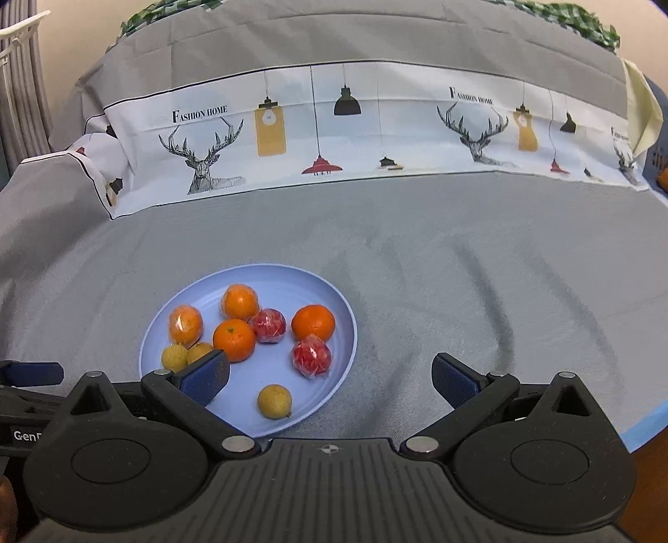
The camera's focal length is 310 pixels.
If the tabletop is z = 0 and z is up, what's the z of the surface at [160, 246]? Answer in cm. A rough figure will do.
It's 0 centimetres up.
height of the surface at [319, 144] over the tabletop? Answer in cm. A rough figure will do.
Its height is 4 centimetres.
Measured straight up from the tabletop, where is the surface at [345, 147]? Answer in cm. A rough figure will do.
Its height is 3 centimetres.
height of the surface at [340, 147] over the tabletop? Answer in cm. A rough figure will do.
It's 3 centimetres up.
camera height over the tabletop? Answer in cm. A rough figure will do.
The camera is at 22 centimetres.
